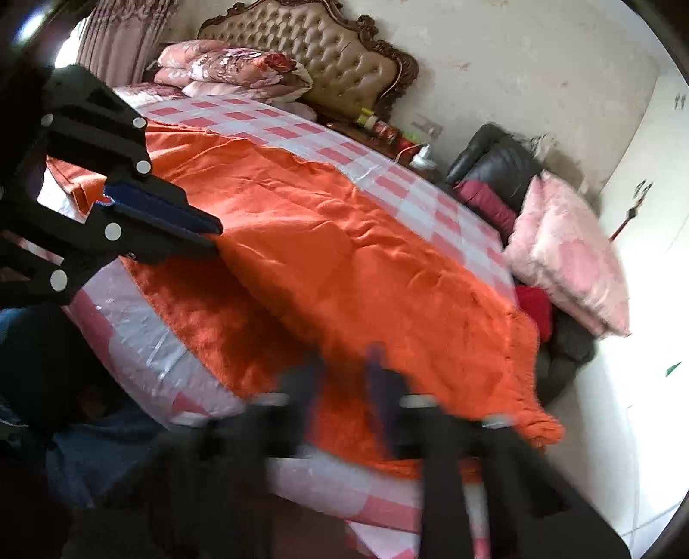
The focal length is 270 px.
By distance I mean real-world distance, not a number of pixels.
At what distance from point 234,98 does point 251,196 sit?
57.8cm

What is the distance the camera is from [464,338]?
0.192 metres

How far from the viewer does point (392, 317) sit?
171 millimetres

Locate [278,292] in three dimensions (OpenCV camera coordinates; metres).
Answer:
(-0.034, 0.004, 0.131)

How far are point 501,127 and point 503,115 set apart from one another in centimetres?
7.4

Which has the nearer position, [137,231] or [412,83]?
[137,231]

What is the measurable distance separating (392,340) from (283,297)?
0.231ft

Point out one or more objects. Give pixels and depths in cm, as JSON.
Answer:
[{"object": "tufted headboard", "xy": [336, 56], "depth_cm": 118.9}]

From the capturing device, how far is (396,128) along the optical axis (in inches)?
52.11

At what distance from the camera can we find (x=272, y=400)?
0.073 metres

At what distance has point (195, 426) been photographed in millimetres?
59

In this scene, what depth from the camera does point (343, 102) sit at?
1.338 m

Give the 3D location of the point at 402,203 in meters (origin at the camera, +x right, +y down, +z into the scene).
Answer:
(0.084, -0.123, 0.385)

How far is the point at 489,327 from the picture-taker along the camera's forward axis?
215 millimetres

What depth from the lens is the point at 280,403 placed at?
71 mm

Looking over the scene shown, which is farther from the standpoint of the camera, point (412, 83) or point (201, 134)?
point (412, 83)

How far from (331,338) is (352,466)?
0.073 m

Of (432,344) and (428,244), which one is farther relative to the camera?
(428,244)
